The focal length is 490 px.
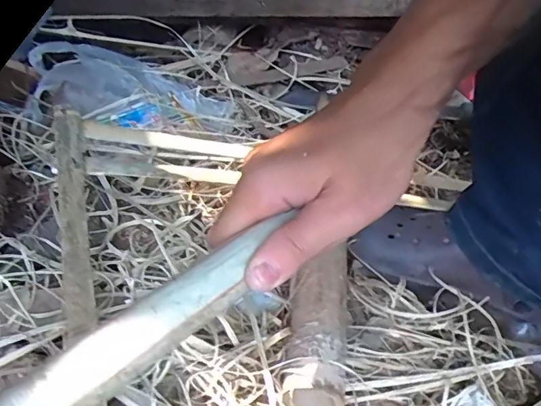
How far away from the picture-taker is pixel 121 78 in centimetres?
58.9

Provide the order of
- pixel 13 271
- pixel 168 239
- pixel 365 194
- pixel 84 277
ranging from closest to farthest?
pixel 365 194 → pixel 84 277 → pixel 13 271 → pixel 168 239

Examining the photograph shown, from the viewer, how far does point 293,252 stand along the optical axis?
8.44 inches

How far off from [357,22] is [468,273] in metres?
0.467

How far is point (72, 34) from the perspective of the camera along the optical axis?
2.173ft

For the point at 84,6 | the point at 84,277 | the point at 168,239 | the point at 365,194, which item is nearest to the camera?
the point at 365,194

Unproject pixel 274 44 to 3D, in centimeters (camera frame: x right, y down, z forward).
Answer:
(0.7, -24.7, 76.1)

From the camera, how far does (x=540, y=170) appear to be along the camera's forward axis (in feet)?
1.392

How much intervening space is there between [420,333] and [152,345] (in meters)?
0.316

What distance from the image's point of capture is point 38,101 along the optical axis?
544 millimetres

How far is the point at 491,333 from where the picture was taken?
43.9 cm

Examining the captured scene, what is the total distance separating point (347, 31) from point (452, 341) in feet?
1.751

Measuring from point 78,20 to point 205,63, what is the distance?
0.175 m

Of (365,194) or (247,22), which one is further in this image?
(247,22)

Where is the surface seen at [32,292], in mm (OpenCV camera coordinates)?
(-188, 71, 386)

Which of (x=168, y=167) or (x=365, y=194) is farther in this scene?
(x=168, y=167)

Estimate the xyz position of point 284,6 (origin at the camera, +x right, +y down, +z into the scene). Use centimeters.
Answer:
(2.0, -28.9, 71.7)

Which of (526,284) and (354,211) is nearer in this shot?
(354,211)

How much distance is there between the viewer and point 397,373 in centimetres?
41.1

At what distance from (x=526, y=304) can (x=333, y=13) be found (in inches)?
19.70

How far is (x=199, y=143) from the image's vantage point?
48.5cm

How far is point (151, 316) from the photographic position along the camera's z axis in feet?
0.631

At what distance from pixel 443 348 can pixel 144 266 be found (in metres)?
0.273
